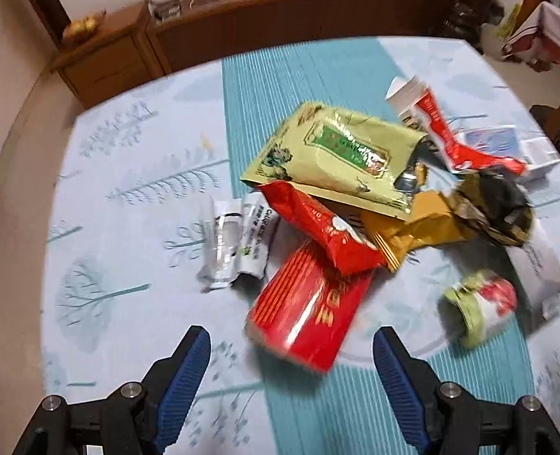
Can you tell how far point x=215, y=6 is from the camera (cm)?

114.4 cm.

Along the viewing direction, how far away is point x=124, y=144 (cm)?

33.2 cm.

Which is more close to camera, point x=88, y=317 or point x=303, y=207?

Point x=303, y=207.

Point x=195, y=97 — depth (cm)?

34.8 cm.

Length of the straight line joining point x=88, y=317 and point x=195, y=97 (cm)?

28.7 cm.

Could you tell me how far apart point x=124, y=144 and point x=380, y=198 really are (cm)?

30.9 cm.

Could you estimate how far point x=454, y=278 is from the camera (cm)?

21.1 cm.

